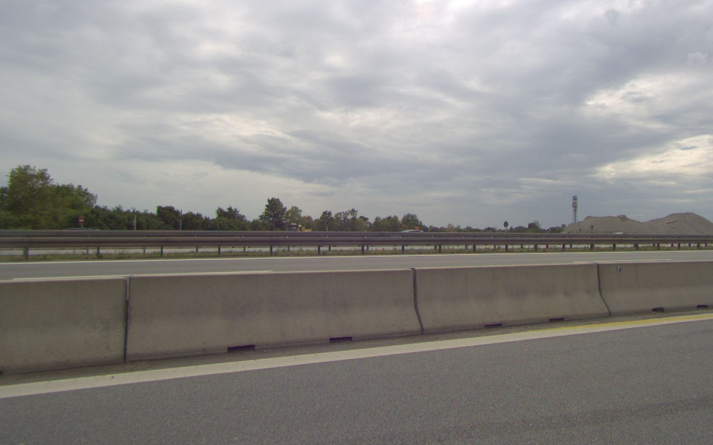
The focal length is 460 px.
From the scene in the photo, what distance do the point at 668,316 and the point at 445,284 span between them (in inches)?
149

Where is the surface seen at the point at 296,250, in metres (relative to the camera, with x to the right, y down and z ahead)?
(-2.46, 1.09, 18.94)

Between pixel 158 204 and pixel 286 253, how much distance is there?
46.4 metres

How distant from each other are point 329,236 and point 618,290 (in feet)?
40.6

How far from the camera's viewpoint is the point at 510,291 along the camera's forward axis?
6.88 metres

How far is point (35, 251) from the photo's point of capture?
16.6 meters

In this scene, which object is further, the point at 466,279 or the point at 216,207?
the point at 216,207

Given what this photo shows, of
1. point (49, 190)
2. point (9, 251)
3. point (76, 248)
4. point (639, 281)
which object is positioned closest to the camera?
point (639, 281)

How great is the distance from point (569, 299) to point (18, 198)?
69268 mm

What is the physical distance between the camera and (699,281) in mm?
8688

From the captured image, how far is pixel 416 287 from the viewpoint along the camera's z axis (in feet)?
20.5

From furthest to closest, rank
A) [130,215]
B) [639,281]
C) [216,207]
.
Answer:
[216,207] > [130,215] > [639,281]

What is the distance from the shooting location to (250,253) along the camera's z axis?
17349 mm

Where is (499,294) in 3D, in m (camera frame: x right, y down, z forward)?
(2.10, 1.02, 6.78)

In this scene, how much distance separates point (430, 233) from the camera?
24573 millimetres

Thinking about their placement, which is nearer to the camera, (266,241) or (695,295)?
(695,295)

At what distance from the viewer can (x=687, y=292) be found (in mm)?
8362

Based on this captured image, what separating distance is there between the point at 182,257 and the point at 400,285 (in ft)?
37.3

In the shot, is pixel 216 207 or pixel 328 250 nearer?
pixel 328 250

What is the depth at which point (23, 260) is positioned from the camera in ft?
44.8

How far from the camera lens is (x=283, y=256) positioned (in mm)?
16194

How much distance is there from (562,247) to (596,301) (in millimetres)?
18461

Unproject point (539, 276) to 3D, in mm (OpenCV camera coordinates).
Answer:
(2845, 798, 7143)
